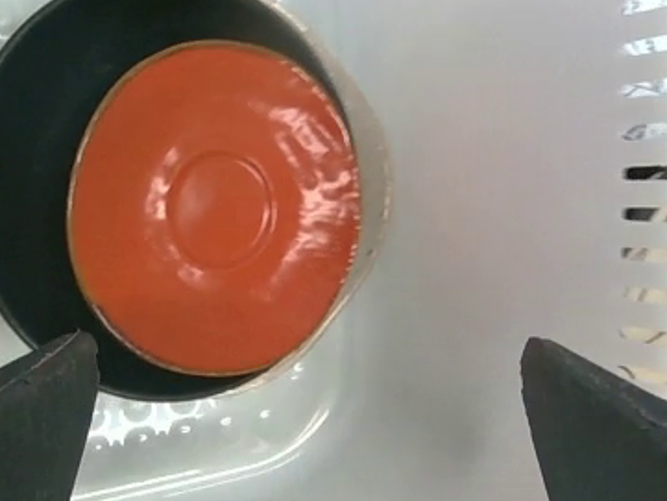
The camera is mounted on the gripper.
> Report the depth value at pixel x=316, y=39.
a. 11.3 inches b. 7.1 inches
a
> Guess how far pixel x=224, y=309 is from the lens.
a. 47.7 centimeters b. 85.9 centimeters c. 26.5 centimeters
c
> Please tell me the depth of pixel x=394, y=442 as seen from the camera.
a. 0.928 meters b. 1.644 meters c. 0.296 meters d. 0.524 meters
c
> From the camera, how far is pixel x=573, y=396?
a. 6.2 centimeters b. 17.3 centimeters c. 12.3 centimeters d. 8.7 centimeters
c
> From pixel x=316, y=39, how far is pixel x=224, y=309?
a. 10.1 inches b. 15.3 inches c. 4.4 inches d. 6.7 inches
c
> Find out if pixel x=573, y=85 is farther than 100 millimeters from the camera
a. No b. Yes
b
